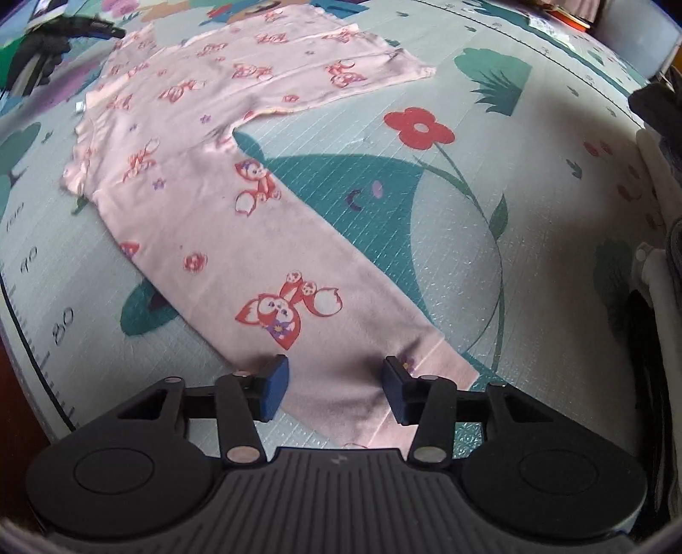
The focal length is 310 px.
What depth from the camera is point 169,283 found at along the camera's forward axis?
0.601 feet

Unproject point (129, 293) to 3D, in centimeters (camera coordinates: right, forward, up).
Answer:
(-13.8, 18.0, -0.4)

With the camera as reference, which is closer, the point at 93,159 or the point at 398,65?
the point at 93,159

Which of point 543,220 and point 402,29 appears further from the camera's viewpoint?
point 402,29

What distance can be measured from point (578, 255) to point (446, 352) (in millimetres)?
147

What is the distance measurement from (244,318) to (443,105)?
0.845 ft

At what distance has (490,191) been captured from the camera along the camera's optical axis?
0.704 feet

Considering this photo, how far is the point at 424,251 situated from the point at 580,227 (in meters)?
0.157

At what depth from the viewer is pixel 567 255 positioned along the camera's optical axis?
197mm

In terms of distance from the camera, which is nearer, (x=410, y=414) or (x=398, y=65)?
(x=410, y=414)

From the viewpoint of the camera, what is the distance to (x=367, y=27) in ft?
1.064

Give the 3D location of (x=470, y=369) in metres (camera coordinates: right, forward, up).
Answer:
(0.078, 0.166, -0.047)

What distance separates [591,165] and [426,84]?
20.3 cm

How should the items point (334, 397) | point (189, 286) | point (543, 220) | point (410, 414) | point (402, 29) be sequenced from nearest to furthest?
1. point (410, 414)
2. point (334, 397)
3. point (189, 286)
4. point (543, 220)
5. point (402, 29)

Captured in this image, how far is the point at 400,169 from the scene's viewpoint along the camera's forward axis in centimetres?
21.9

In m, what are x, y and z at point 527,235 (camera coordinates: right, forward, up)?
(0.142, 0.201, 0.038)

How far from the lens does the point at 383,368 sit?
14.9 cm

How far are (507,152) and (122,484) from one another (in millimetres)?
316

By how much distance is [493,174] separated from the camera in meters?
0.222

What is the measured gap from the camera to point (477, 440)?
133 millimetres

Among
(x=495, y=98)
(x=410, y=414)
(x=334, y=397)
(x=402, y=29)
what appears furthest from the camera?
(x=402, y=29)

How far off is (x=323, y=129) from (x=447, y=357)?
19.4 cm

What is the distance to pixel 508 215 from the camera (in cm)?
20.7
